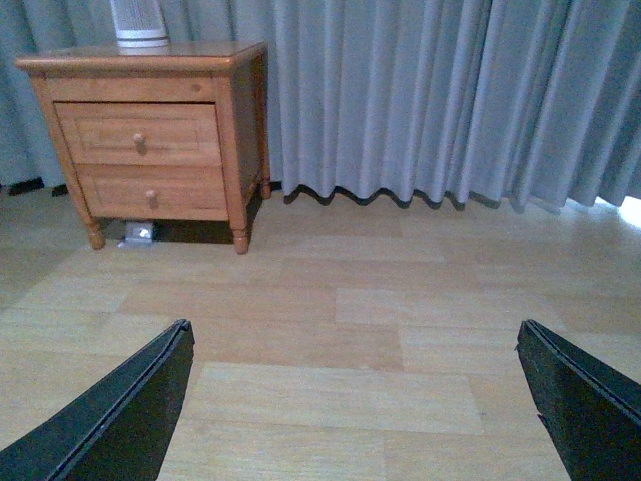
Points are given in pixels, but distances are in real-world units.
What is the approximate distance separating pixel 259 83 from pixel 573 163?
91.3 cm

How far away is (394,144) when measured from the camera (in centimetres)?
121.3

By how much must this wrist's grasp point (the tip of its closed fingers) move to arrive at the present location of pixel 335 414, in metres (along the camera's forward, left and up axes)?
(0.583, -0.017, -0.268)

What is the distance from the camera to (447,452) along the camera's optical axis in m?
0.624

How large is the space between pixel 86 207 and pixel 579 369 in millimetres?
1130

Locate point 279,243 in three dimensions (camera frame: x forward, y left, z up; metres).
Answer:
(1.177, 0.120, 0.007)

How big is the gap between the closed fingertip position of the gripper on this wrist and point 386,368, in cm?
71.7

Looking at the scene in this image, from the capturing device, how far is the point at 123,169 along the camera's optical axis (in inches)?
37.41

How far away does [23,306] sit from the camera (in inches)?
36.51

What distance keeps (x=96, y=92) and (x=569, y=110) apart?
1.194 metres

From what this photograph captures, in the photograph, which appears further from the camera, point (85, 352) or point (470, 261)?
point (470, 261)

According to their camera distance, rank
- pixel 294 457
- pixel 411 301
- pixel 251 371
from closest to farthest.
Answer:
pixel 294 457
pixel 251 371
pixel 411 301

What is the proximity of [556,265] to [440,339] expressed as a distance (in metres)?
0.473

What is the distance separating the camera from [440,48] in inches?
41.29

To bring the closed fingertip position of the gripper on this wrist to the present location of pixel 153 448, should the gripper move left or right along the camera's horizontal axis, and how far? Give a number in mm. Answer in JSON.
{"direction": "left", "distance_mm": 43}

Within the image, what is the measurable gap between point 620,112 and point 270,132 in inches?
37.64

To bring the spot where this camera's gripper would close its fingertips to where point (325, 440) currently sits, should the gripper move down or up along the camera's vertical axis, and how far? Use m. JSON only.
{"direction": "down", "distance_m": 0.293}

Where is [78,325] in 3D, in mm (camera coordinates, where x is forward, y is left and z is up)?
(871, 533, -176)

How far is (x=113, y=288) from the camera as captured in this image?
98.5cm

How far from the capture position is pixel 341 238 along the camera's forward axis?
3.938ft

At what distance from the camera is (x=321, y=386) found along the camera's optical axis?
28.94 inches

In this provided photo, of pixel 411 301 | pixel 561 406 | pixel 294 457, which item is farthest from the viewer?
pixel 411 301

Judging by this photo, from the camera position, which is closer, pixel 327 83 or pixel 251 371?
pixel 251 371

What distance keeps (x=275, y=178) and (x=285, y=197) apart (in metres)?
0.120

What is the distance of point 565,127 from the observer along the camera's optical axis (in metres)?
1.110

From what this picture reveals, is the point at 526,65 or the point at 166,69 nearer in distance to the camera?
the point at 166,69

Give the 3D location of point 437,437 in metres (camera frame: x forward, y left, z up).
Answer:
(0.645, -0.189, -0.313)
